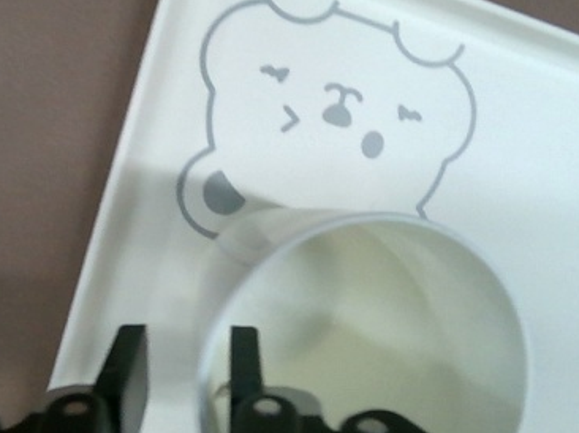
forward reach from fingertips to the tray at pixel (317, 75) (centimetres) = 5.3
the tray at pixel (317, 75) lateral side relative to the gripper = right
